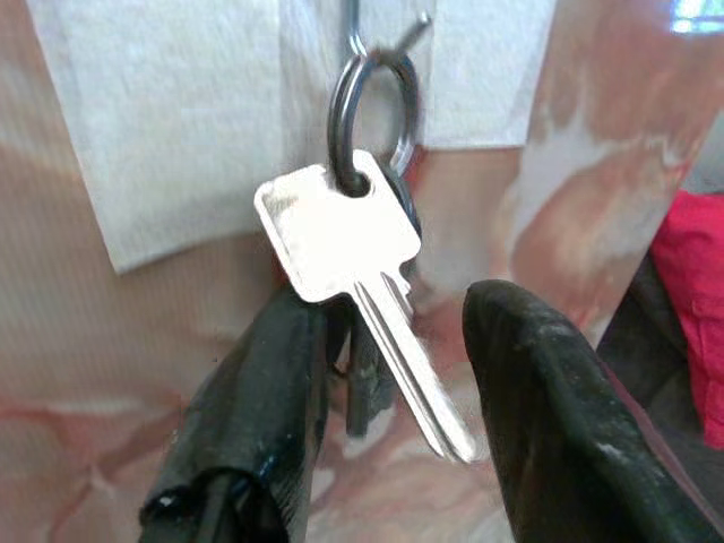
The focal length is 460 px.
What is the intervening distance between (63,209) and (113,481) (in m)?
0.073

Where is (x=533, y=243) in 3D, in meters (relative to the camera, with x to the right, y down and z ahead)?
(0.057, -0.007, 0.150)

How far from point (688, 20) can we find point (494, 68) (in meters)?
0.073

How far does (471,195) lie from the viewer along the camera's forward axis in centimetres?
12.2

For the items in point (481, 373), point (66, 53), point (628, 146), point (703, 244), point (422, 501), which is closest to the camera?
point (66, 53)

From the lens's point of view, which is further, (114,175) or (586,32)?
(586,32)

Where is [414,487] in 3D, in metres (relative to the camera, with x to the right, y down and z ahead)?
(0.025, 0.102, 0.210)

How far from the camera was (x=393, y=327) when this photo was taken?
8.6 centimetres

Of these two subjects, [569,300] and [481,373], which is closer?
[481,373]

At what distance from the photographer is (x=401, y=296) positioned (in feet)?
0.293

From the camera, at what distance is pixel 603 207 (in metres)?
0.161

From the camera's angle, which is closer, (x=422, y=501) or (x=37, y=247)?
(x=37, y=247)

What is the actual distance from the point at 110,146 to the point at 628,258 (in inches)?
7.82

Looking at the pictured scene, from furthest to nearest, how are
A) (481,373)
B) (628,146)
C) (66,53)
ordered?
(628,146), (481,373), (66,53)

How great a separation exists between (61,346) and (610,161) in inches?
6.26

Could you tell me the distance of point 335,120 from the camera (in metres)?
0.085

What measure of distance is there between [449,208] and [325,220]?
0.042 meters

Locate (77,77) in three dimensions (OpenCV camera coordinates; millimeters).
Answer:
(-41, -27, 65)

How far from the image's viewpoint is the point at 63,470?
0.100m

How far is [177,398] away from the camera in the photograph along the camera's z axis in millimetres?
106

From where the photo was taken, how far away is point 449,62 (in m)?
0.097

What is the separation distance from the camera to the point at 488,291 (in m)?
0.094

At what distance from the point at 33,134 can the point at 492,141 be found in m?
0.097
